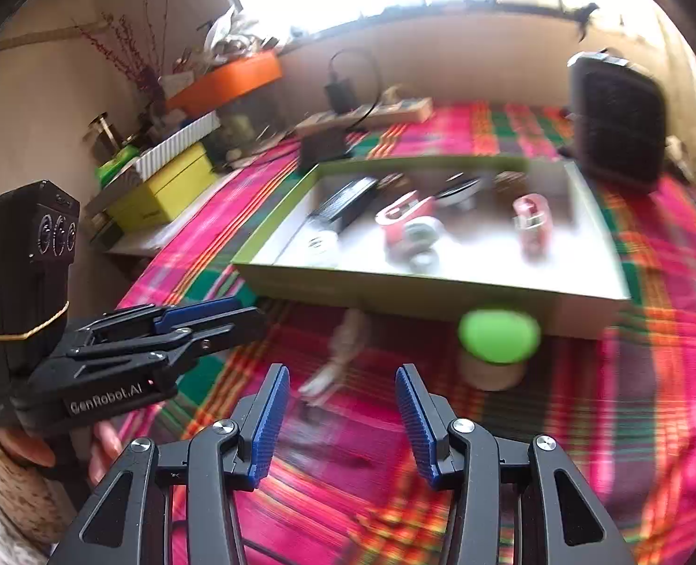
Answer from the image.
depth at the spot at pixel (195,135) (cm) = 43.2
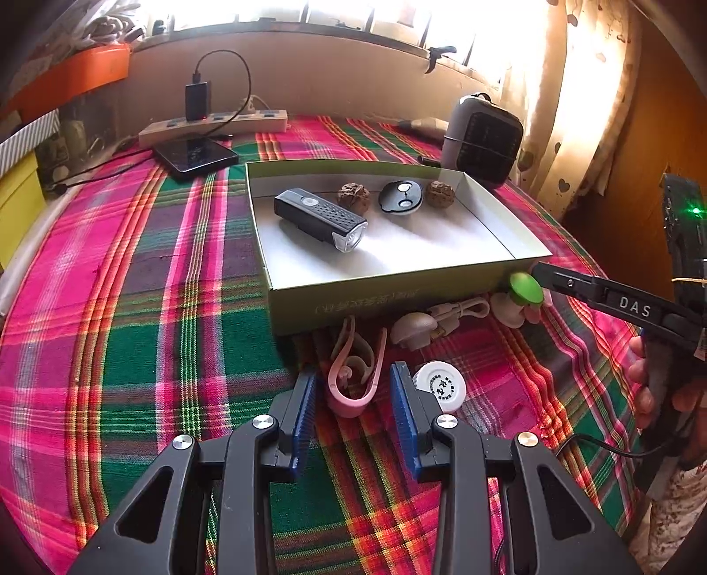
depth at the spot at pixel (460,227) (cm) = 25.5
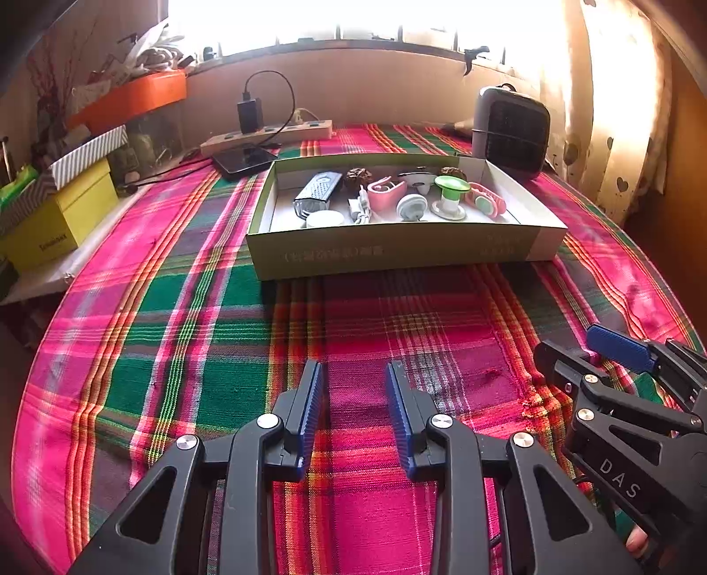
depth at the spot at pixel (453,261) (cm) = 18.0
